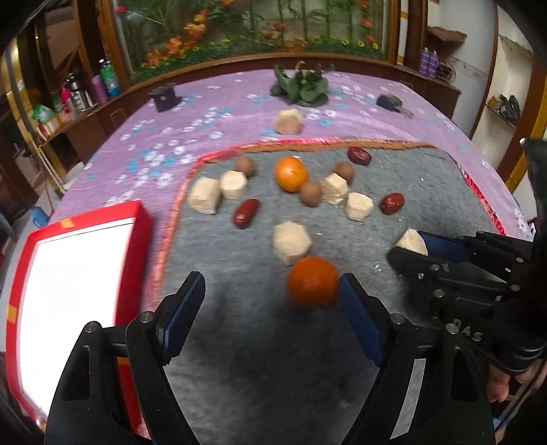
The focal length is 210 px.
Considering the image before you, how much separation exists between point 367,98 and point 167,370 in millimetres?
577

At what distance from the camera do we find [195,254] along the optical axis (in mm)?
172

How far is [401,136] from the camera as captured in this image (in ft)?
0.927

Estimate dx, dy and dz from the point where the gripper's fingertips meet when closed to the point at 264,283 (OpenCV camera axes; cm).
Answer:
(-0.5, 1.0, 2.3)

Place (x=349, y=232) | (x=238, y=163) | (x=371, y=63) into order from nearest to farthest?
1. (x=349, y=232)
2. (x=238, y=163)
3. (x=371, y=63)

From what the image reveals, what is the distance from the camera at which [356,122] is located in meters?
0.307

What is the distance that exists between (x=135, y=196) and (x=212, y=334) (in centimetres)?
20.7

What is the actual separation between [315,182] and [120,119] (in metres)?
1.545

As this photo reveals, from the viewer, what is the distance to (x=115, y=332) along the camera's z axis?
0.061 metres

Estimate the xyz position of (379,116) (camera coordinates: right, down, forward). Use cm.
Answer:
(21.3, -20.9, 33.2)

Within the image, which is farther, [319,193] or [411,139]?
[411,139]

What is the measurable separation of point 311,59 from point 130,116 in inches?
49.56

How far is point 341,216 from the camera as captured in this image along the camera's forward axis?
18.8cm

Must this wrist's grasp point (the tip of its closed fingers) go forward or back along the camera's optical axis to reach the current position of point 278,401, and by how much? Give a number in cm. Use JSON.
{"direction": "back", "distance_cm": 3.0}

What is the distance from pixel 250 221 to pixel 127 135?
416 mm

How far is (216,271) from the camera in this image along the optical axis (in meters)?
0.161

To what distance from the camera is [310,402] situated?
98 millimetres

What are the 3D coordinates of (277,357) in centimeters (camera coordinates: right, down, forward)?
(0.5, 8.9, 12.0)

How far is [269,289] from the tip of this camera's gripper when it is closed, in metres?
0.024

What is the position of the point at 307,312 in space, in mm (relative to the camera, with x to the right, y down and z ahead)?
(26, 63, 138)

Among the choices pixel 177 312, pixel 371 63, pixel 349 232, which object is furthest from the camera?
pixel 371 63

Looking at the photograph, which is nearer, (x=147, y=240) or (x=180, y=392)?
(x=180, y=392)

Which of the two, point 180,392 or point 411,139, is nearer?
point 180,392

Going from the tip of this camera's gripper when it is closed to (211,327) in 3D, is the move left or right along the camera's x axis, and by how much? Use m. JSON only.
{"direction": "left", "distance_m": 0.042}

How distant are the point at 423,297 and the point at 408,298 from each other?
0.017 meters

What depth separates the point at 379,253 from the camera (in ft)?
0.529

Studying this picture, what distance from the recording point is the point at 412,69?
0.952m
